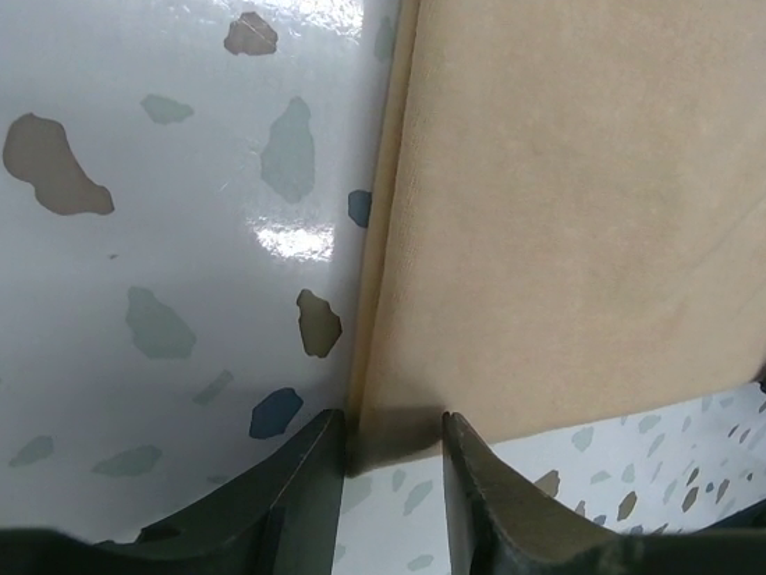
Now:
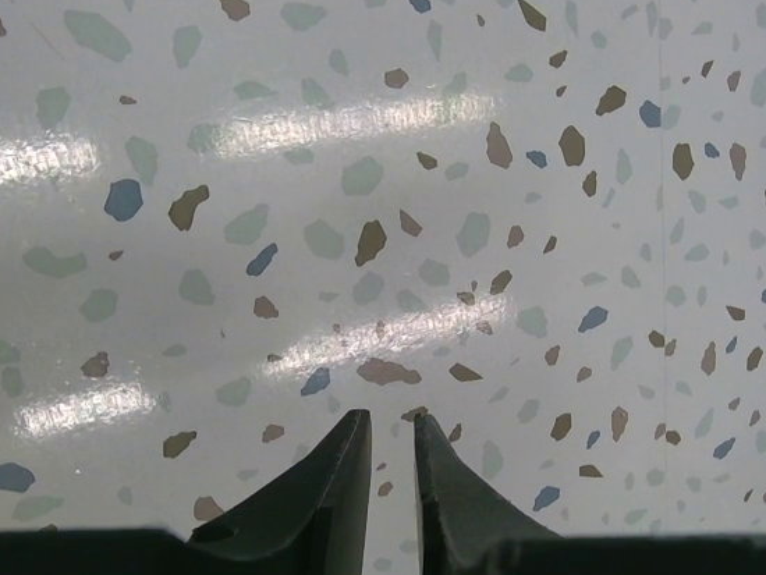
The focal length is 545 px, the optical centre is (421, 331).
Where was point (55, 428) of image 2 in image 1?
out of view
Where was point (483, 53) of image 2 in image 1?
out of view
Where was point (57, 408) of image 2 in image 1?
out of view
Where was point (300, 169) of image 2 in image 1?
out of view
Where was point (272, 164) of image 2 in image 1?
out of view
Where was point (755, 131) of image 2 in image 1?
out of view
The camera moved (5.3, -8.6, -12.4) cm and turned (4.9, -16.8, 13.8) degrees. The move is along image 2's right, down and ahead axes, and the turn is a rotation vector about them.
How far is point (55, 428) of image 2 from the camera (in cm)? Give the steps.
Match in image 1: out of view, so can't triangulate
Estimated depth ≈ 20.6 cm
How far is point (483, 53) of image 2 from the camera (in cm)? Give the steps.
Match in image 1: out of view, so can't triangulate
Estimated depth ≈ 23.5 cm
